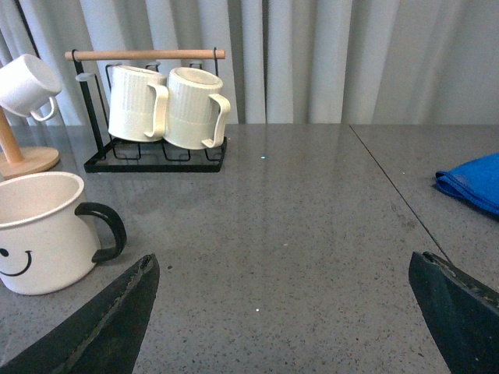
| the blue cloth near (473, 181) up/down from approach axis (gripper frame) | Down 12.0 centimetres. |
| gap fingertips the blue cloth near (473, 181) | 41.4 centimetres. |
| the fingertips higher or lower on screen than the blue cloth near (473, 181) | Lower. |
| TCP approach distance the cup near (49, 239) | 13.1 centimetres. |
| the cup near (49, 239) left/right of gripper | Left. |
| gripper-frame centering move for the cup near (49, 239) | Left 18.0 centimetres and down 9.8 centimetres. |
